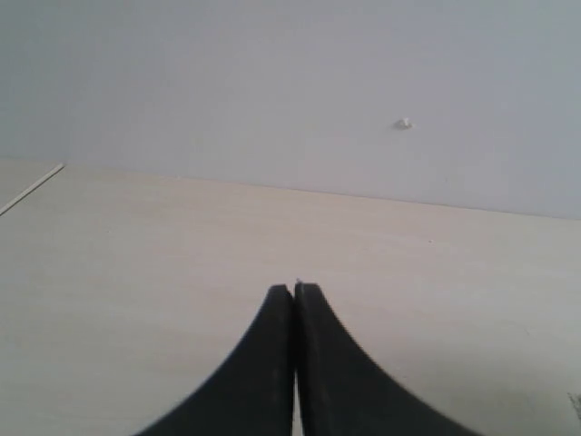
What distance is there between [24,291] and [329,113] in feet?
1.441

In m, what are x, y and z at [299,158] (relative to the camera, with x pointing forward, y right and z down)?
(0.696, 0.016, -0.061)

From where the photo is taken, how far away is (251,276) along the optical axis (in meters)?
0.509

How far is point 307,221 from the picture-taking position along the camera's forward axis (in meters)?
0.639

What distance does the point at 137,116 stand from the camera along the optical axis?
68.2 cm

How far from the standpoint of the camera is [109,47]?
63.1 centimetres

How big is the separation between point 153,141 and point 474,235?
50.0 cm

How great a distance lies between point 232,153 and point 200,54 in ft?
0.507

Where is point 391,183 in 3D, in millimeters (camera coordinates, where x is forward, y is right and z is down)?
(705, 162, -23)

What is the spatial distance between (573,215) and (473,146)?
208mm

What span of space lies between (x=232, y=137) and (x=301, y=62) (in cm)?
15.6

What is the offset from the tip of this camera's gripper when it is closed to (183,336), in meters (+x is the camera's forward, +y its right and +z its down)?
(0.299, -0.099, 0.097)

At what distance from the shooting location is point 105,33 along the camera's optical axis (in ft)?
2.037

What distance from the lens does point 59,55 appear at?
0.643 m

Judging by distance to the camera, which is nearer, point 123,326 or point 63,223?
point 123,326

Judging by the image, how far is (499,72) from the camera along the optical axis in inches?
23.87

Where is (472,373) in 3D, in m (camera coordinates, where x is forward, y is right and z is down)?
(0.406, 0.165, 0.158)

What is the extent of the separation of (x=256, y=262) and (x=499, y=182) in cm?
40.6

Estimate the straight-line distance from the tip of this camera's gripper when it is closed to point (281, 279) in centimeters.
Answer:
39.4

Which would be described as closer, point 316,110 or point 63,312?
point 63,312

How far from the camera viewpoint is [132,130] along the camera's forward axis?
694 mm

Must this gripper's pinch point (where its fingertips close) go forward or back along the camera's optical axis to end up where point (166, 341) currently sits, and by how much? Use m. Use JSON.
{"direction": "forward", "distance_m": 0.291}

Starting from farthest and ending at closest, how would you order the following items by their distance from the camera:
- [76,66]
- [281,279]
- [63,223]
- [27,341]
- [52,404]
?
[76,66] → [63,223] → [281,279] → [27,341] → [52,404]

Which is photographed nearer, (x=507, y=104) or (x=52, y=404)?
(x=52, y=404)

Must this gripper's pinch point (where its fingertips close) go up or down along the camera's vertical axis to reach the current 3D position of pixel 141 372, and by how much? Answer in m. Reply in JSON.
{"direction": "down", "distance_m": 0.114}

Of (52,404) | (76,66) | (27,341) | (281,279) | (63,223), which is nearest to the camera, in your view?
(52,404)

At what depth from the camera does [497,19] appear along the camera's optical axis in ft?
1.883
